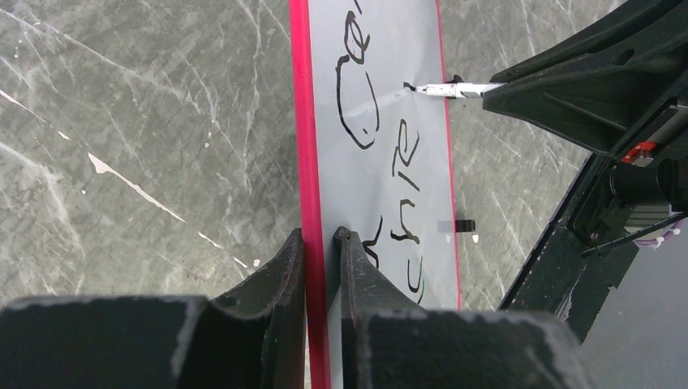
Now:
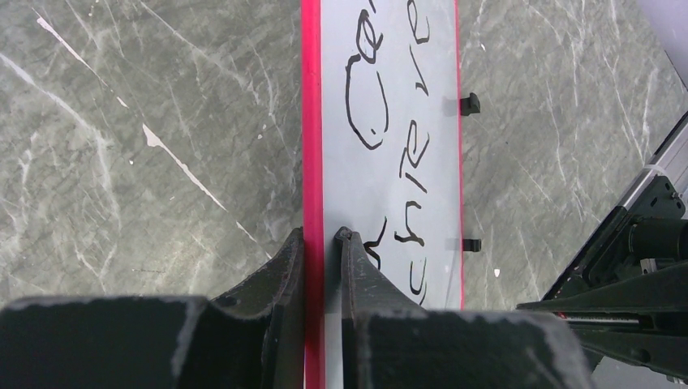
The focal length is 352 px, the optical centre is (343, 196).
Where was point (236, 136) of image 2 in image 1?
[183, 149]
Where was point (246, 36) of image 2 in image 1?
[175, 49]
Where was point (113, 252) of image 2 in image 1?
[81, 281]
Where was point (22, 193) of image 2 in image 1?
out of view
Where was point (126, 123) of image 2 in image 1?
[72, 155]
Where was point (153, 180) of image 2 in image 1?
[109, 205]
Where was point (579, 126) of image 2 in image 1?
hidden
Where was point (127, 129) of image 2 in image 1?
[74, 160]
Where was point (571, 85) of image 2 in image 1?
[525, 35]
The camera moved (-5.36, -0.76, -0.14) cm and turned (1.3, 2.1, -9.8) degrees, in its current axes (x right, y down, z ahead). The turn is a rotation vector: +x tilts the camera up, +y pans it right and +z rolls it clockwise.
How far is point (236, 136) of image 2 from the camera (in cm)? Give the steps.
Match in image 1: (183, 149)
Lens distortion: small
With the camera's turn undone = (183, 149) rotated by (-1.3, -2.1, 9.8) degrees = (178, 128)
Disparity in x = 178 − 236 = -58 px
Pixels from centre = 178 − 343 = -165 px
Depth = (focal length × move right − pixels from centre × move ahead) ÷ disparity = (352 × (-5.36) − (-165) × (-0.14)) ÷ (-58) = (-1886.72 − 23.1) ÷ (-58) = -1909.82 ÷ (-58) = 32.9 cm
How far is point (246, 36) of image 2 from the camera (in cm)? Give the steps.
Match in image 1: (175, 49)
Lens distortion: small
With the camera's turn undone = (175, 49) rotated by (-1.3, -2.1, 9.8) degrees = (188, 28)
Disparity in x = 188 − 246 = -58 px
Pixels from centre = 188 − 343 = -155 px
Depth = (focal length × move right − pixels from centre × move ahead) ÷ disparity = (352 × (-5.36) − (-155) × (-0.14)) ÷ (-58) = (-1886.72 − 21.7) ÷ (-58) = -1908.42 ÷ (-58) = 32.9 cm
